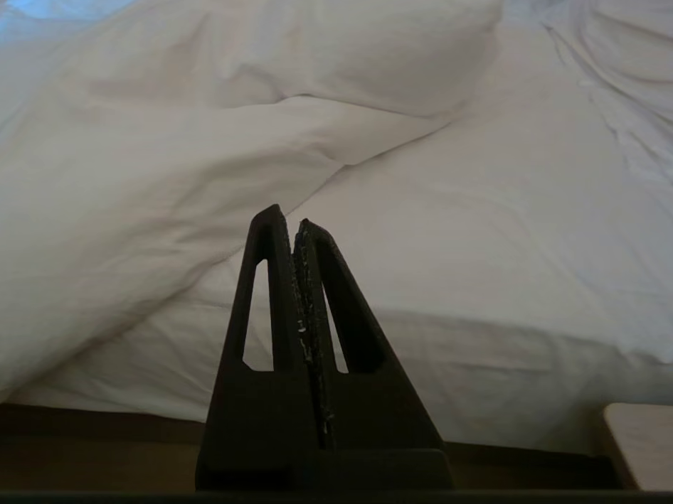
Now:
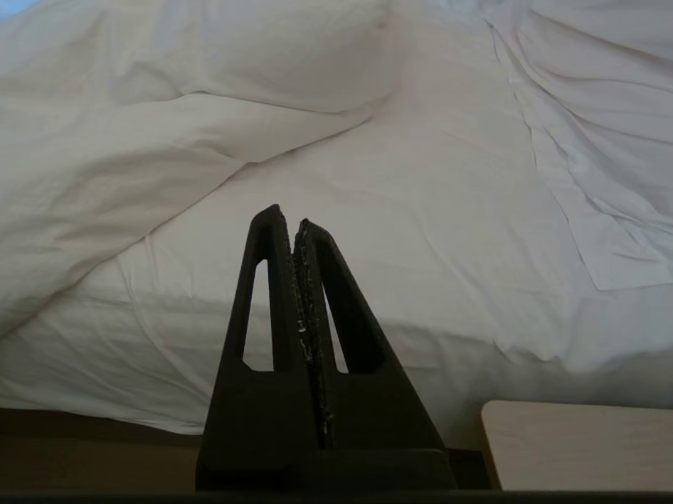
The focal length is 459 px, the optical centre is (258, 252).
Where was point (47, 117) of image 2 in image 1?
[155, 119]
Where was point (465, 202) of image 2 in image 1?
[565, 205]
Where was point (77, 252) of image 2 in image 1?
[194, 254]
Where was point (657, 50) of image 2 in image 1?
out of view
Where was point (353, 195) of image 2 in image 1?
[452, 198]
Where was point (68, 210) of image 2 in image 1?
[189, 212]
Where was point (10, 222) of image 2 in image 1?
[134, 225]
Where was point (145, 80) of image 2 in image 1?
[249, 82]
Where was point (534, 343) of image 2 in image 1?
[653, 346]
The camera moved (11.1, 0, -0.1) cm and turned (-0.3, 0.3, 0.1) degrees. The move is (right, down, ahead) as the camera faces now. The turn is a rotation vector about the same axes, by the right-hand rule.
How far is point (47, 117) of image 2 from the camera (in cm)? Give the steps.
In image 1: (155, 119)
Lens distortion: small
Without the rotation = (155, 119) rotated by (0.3, -0.3, -0.1) degrees = (152, 116)
Shift in x = 152 - 47 = 105 px
Pixels from centre = 152 - 258 = -106 px
Depth = (focal length * move right - pixels from centre * move ahead) / shift = (459 * 11.1 - (-106) * (-0.1)) / 105 = (5094.9 - 10.6) / 105 = 5084.3 / 105 = 48.4 cm
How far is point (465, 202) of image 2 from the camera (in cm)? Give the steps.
In image 1: (565, 205)
Lens distortion: small
Without the rotation = (565, 205) rotated by (0.3, -0.3, -0.1) degrees = (562, 202)
Shift in x = 562 - 465 = 97 px
Pixels from centre = 562 - 258 = 304 px
Depth = (focal length * move right - pixels from centre * move ahead) / shift = (459 * 11.1 - 304 * (-0.1)) / 97 = (5094.9 - (-30.4)) / 97 = 5125.3 / 97 = 52.8 cm
